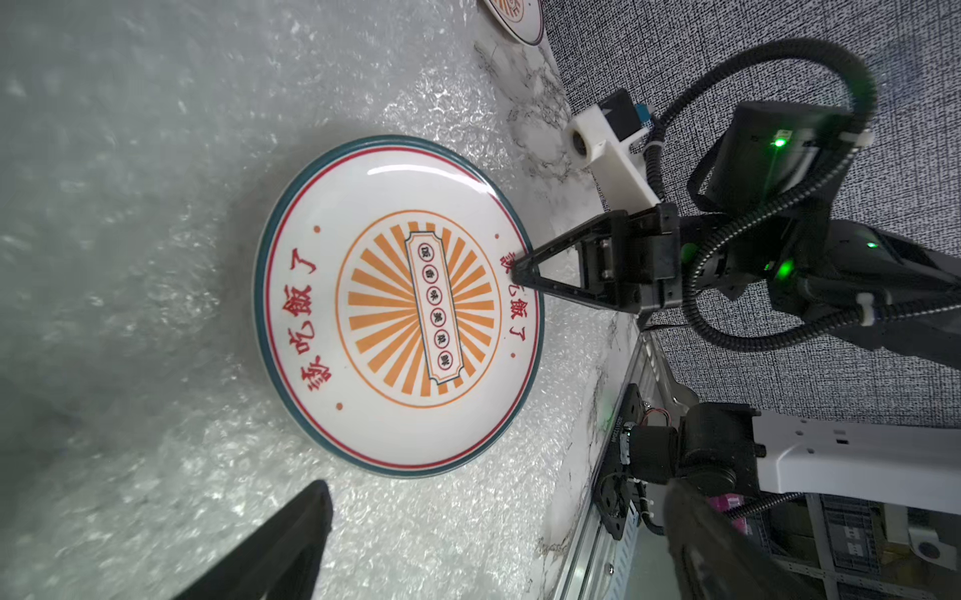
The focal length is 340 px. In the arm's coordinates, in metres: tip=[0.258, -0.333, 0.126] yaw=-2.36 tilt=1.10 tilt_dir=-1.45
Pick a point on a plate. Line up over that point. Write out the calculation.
Plate: at (402, 330)
Going straight down, the gripper lands at: (488, 492)
Offset right in the image ~ 0.039 m (as if seen from straight overhead; perspective puts the point's pixel left of the landing spot)
Offset up in the image ~ 0.067 m
Image right, in the arm's axes = (cos(yaw), sin(yaw)) = (cos(-2.36), sin(-2.36)) = (-0.710, -0.704)
Image up, in the arm's axes = (-sin(yaw), cos(yaw)) = (0.704, -0.710)
Move = offset right * image right + offset up * image up = 0.039 * (-0.710, -0.704) + 0.067 * (0.704, -0.710) = (0.019, -0.075) m
Goal = tip + move = (0.258, -0.333) + (0.019, -0.075) = (0.277, -0.408) m
Length of the move = sqrt(0.019**2 + (-0.075)**2) = 0.077 m
Lined up already (within 0.02 m)? 0.077 >= 0.02, so no
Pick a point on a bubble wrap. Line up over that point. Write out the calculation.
Bubble wrap: at (168, 107)
Going straight down, the gripper lands at: (488, 492)
Offset right in the image ~ -0.082 m
Offset up in the image ~ 0.138 m
Image right, in the arm's axes = (cos(yaw), sin(yaw)) = (cos(-2.36), sin(-2.36)) = (-0.710, -0.704)
Image up, in the arm's axes = (-sin(yaw), cos(yaw)) = (0.704, -0.710)
Move = offset right * image right + offset up * image up = -0.082 * (-0.710, -0.704) + 0.138 * (0.704, -0.710) = (0.155, -0.040) m
Goal = tip + move = (0.258, -0.333) + (0.155, -0.040) = (0.413, -0.373) m
Length of the move = sqrt(0.155**2 + (-0.040)**2) = 0.160 m
Lined up already (within 0.02 m)? 0.160 >= 0.02, so no
